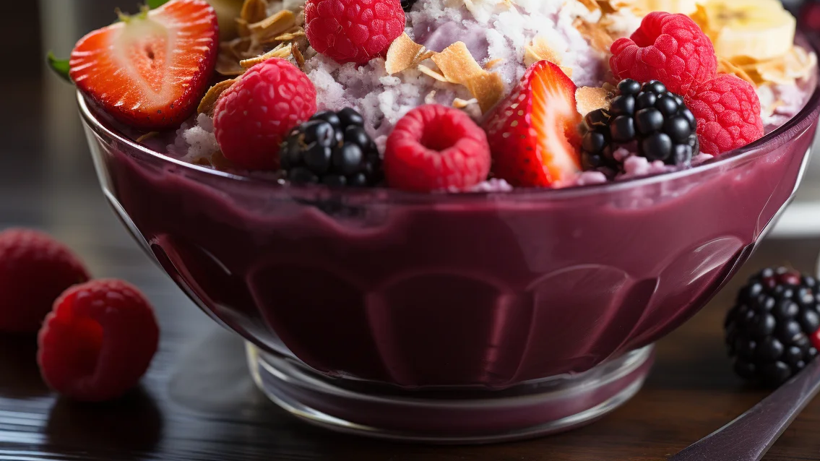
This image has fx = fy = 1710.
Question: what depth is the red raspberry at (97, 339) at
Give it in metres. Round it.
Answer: approximately 0.34 m

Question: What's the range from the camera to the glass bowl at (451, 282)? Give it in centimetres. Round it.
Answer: approximately 29 cm

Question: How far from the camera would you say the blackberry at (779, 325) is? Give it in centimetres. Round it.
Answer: approximately 34 cm

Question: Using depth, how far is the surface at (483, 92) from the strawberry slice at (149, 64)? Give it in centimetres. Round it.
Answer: approximately 7 cm

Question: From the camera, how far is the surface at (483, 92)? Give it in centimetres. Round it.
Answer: approximately 31 cm

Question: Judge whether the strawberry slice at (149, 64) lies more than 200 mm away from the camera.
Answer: yes

